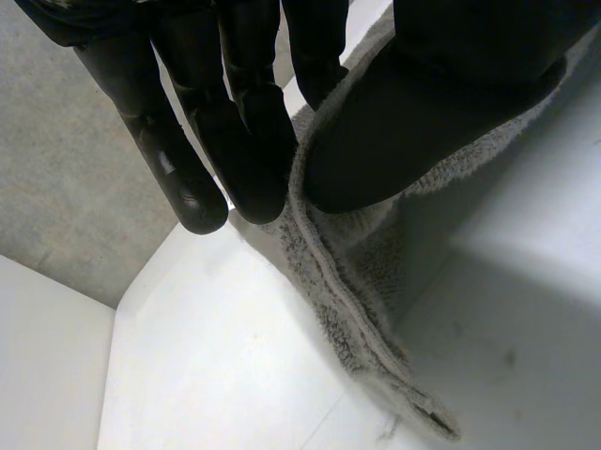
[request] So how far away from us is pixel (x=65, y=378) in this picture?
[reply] about 43.4 centimeters
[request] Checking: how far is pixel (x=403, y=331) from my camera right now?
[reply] about 16.7 centimeters
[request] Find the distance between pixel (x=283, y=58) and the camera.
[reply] about 65.3 centimeters
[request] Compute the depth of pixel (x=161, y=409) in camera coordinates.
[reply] about 30.8 centimeters
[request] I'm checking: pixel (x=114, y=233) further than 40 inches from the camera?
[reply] nope
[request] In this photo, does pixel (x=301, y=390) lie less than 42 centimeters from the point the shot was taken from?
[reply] yep
